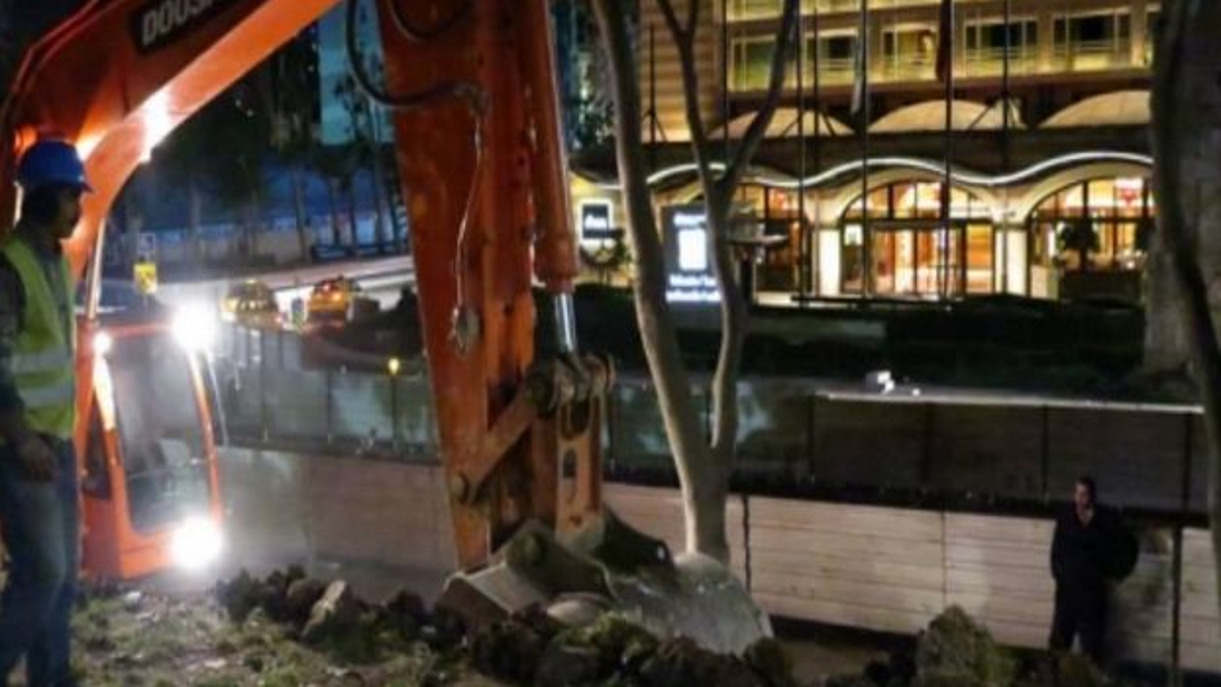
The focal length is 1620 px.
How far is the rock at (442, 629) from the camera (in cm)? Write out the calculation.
Edge pixels: (420, 632), (471, 633)
Actual size ≈ 22.3 cm
Size in pixels = √((471 - 420)² + (633 - 632)²) = 51 px
Depth = focal length · actual size / size in pixels = 1620 · 22.3 / 51 = 708.4 cm
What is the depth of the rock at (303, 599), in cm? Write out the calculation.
Edge pixels: (305, 576), (305, 622)
Actual size ≈ 21.8 cm
Size in pixels = 622 - 576 = 46 px
Depth = focal length · actual size / size in pixels = 1620 · 21.8 / 46 = 767.7 cm
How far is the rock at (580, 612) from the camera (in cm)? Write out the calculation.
Edge pixels: (544, 608), (608, 608)
Actual size ≈ 26.6 cm
Size in pixels = 608 - 544 = 64 px
Depth = focal length · actual size / size in pixels = 1620 · 26.6 / 64 = 673.3 cm
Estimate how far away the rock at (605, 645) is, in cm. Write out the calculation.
Edge pixels: (569, 627), (638, 666)
Actual size ≈ 31.7 cm
Size in pixels = √((638 - 569)² + (666 - 627)²) = 79 px
Depth = focal length · actual size / size in pixels = 1620 · 31.7 / 79 = 650.1 cm
